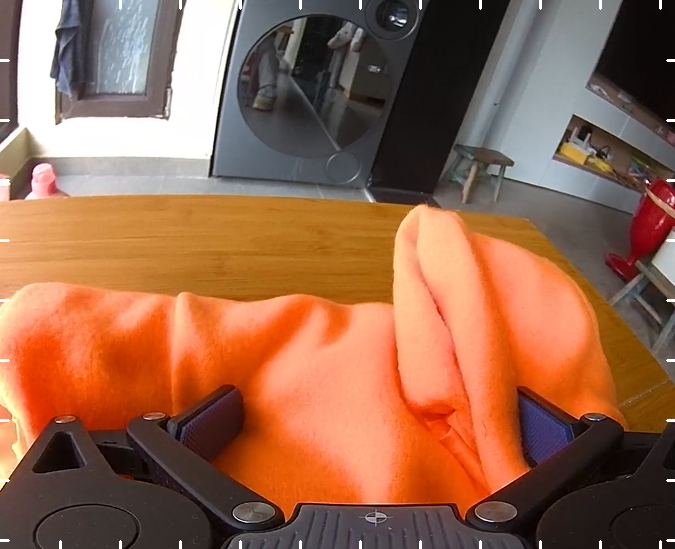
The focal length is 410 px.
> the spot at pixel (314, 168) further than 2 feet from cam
yes
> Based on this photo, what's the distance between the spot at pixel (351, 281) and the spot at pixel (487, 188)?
~6.5 feet
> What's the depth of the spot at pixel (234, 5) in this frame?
~3.6 feet
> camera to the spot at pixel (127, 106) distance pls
~4.1 feet
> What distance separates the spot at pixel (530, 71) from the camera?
~6.6 feet
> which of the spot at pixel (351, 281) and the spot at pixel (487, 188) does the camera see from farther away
the spot at pixel (487, 188)
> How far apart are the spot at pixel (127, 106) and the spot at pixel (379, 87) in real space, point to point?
~3.0 feet
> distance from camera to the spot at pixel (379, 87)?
~4.5 feet
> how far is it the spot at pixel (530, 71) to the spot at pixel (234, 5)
~5.7 feet
